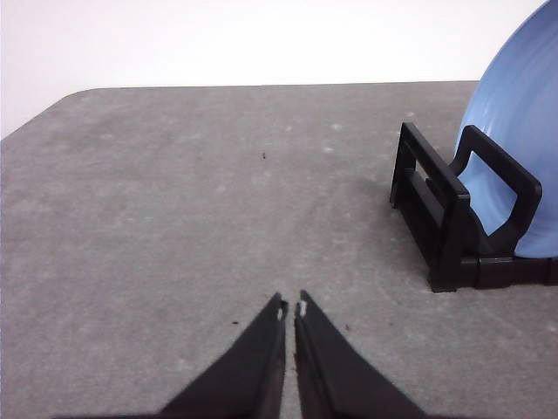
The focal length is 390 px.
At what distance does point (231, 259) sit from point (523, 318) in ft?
0.676

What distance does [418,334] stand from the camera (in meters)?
0.248

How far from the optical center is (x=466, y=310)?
264 mm

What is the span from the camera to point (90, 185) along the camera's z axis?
0.414 metres

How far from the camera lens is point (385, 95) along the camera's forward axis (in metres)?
0.633

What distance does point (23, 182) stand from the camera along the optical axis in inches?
16.67

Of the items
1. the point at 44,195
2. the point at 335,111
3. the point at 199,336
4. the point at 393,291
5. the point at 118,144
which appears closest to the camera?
the point at 199,336

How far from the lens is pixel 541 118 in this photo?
0.315m

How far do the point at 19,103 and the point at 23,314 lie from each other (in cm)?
59.0

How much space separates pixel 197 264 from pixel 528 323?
0.760 ft

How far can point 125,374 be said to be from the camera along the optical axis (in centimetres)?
23.0

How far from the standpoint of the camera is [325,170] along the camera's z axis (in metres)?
0.429

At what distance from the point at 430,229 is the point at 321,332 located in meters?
0.217

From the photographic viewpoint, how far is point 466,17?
63.9 cm

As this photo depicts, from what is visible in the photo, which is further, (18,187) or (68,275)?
(18,187)

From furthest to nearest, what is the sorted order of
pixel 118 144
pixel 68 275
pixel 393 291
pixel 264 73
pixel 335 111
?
pixel 264 73 > pixel 335 111 > pixel 118 144 > pixel 68 275 > pixel 393 291

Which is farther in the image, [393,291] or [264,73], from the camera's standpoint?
[264,73]

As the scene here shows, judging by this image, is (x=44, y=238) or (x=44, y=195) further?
(x=44, y=195)

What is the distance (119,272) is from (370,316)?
0.619ft

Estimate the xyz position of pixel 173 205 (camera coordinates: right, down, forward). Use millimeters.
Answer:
(-111, -3, 378)

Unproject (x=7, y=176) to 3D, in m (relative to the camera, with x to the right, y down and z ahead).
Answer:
(-0.309, -0.035, 0.434)

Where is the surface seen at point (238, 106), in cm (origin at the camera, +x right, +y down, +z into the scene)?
(-7.9, -15.6, 60.6)

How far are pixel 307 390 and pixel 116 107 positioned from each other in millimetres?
625
